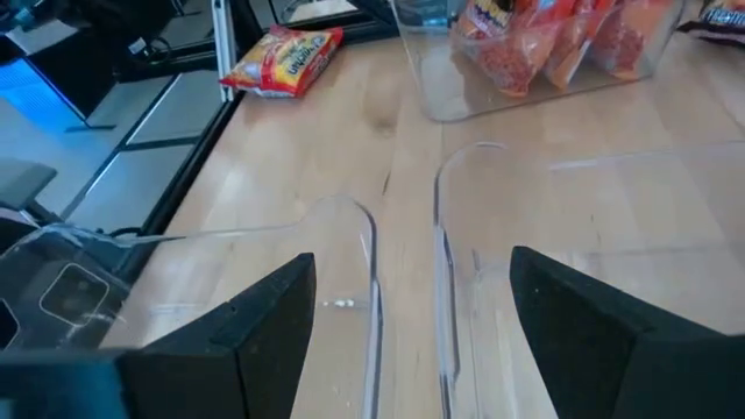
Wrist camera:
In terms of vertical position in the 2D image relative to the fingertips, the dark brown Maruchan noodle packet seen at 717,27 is further up.
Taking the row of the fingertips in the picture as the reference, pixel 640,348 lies below it.
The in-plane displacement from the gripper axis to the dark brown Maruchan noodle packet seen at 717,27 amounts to 30cm right and 9cm up.
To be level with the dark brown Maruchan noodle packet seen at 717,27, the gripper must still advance 28cm.
